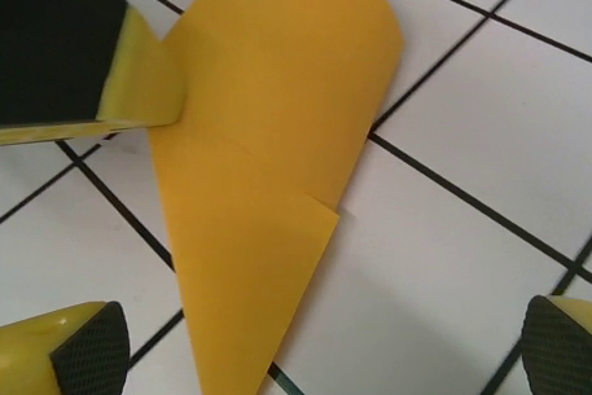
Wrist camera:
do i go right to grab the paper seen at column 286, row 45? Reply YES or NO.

NO

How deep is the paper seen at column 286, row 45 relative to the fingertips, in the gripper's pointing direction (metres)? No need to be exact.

Roughly 0.12 m ahead of the tips.

